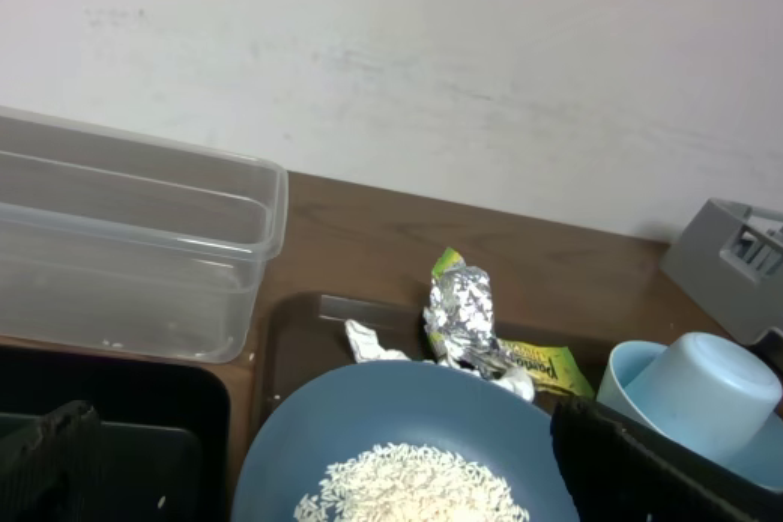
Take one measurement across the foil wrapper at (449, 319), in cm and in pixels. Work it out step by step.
Actual size ≈ 5.3 cm
Edges: (426, 326), (492, 307)
Size in pixels = √((492 - 426)² + (326 - 307)²) = 69 px
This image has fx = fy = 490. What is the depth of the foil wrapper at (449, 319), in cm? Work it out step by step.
Distance = focal length · actual size / size in pixels = 490 · 5.3 / 69 = 37.6 cm
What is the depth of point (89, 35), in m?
0.52
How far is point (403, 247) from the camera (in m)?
0.52
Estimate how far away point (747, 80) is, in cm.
59.2
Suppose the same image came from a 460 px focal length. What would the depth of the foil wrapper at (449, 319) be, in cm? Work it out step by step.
Distance = focal length · actual size / size in pixels = 460 · 5.3 / 69 = 35.3 cm
